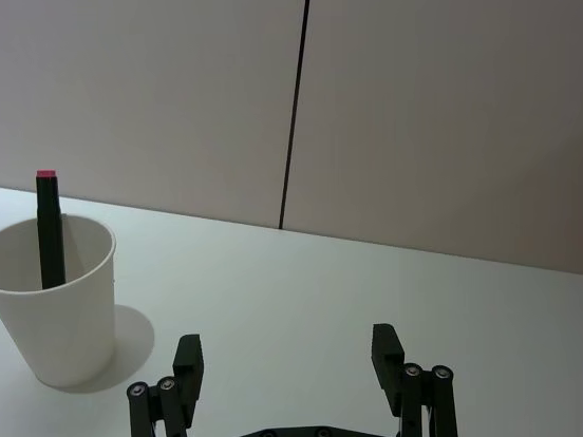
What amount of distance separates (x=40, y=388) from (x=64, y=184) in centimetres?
29.1

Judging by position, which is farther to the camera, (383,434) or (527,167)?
(527,167)

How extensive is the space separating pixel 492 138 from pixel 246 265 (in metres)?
0.29

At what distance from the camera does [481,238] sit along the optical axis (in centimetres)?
49.9

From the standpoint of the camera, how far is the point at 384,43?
0.39 meters

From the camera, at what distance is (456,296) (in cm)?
46.4

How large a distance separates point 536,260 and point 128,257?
479mm

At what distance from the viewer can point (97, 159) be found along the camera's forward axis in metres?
0.50

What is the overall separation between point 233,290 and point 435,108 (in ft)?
0.90

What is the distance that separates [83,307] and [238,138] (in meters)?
0.25

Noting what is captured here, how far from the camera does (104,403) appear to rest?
0.31 meters

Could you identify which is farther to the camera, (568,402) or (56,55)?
(56,55)

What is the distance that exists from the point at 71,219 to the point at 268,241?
24.1 centimetres

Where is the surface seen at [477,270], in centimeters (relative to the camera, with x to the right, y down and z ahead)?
(22.3, 6.3, 50.4)

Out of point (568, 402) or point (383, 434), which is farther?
point (568, 402)

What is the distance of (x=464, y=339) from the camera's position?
414 millimetres

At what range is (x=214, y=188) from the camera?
0.51m

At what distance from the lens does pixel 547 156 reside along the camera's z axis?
1.417 ft

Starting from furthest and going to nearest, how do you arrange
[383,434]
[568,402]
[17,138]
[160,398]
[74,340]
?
[17,138] > [568,402] > [383,434] > [74,340] > [160,398]

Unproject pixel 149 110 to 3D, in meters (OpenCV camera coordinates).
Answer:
(-0.158, -0.121, 0.457)

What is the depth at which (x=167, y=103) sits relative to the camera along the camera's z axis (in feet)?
1.48

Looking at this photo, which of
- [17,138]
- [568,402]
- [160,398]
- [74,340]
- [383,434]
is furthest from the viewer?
[17,138]

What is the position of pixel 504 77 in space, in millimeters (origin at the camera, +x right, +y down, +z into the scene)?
(199, -132, 394)
